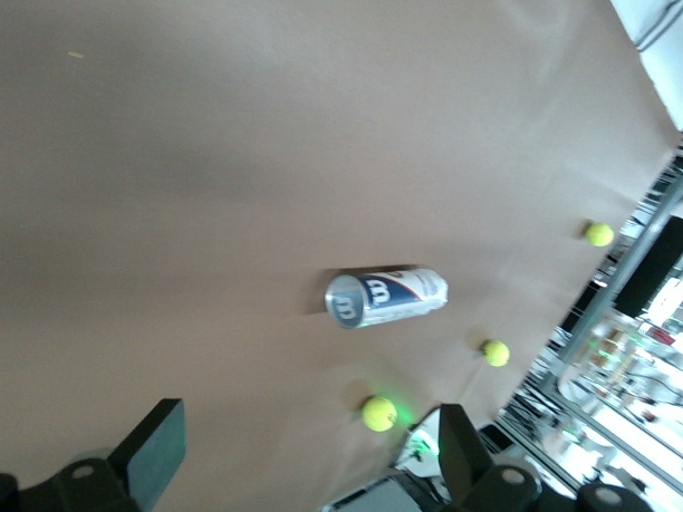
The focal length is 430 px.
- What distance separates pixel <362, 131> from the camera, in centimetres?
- Approx. 51.1 cm.
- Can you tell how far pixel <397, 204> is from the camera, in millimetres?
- Approx. 626 mm.
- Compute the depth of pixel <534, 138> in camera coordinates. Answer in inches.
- Approx. 31.0 in.
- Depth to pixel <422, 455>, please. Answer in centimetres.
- Approx. 115.5 cm.
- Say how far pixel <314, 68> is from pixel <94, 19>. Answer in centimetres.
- Approx. 19.5 cm.
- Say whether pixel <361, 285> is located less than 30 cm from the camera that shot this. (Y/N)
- N.
